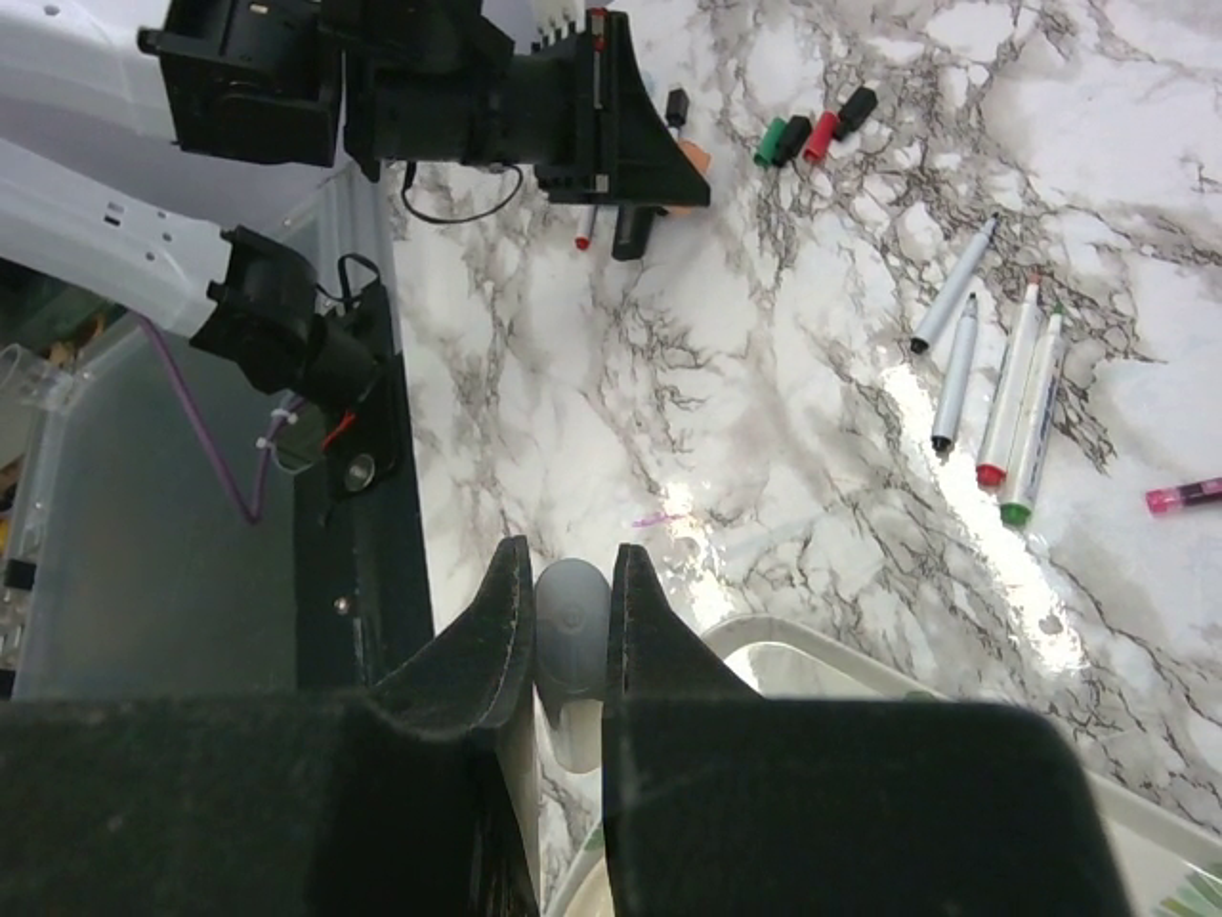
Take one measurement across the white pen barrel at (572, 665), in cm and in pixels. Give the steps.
Real span ≈ 3.5 cm
Opposite edges: (572, 560), (572, 770)
Span in pixels = 770 - 560 = 210 px
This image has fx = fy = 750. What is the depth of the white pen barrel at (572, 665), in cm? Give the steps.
Depth = focal length · real span / span in pixels = 750 · 3.5 / 210 = 12.5 cm
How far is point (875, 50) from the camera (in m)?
0.481
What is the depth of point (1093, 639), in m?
0.308
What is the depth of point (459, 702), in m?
0.075
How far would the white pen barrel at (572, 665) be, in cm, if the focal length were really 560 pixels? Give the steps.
Depth = focal length · real span / span in pixels = 560 · 3.5 / 210 = 9.3 cm
